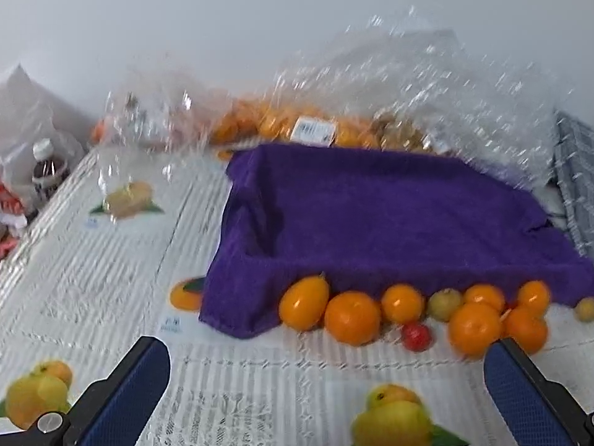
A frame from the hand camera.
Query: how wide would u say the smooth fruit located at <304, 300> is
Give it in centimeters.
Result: Approximately 3.2 centimetres.
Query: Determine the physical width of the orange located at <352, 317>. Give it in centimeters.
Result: Approximately 4.1 centimetres.
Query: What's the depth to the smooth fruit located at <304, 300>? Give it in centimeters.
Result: The smooth fruit located at <304, 300> sits about 26.8 centimetres away.
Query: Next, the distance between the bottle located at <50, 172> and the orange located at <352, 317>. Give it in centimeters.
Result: Roughly 45.7 centimetres in a straight line.
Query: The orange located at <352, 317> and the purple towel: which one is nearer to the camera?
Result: The orange.
